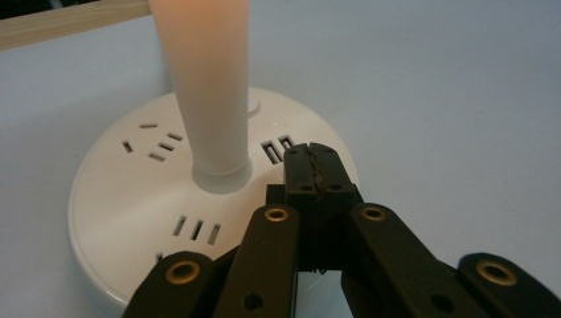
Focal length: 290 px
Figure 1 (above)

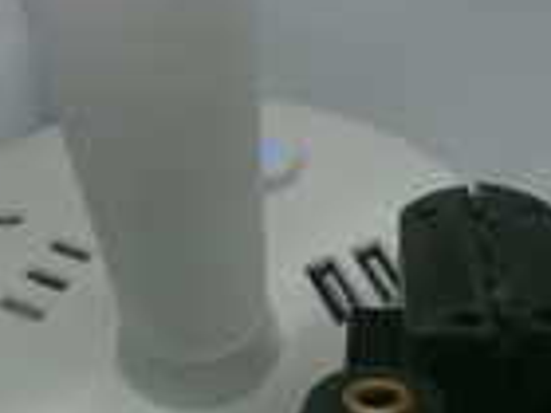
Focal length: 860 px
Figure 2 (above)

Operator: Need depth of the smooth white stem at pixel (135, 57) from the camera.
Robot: 82 mm
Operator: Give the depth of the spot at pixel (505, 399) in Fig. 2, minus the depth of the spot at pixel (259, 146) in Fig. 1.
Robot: -57 mm
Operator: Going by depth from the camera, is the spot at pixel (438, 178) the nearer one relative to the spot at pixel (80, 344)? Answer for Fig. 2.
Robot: No
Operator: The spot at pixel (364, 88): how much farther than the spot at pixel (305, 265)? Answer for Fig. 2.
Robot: 76 mm
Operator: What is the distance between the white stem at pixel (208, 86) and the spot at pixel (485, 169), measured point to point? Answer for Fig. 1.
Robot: 174 mm
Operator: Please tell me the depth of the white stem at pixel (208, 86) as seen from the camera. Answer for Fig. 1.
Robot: 75 mm
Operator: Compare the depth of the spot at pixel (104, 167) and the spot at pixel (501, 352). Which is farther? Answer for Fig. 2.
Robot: The spot at pixel (104, 167)
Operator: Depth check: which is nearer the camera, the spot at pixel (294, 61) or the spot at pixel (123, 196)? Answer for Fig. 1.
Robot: The spot at pixel (123, 196)
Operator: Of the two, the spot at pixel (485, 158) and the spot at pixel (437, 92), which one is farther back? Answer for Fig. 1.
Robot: The spot at pixel (437, 92)
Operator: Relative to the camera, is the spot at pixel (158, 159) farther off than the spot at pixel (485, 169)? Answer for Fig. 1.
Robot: No
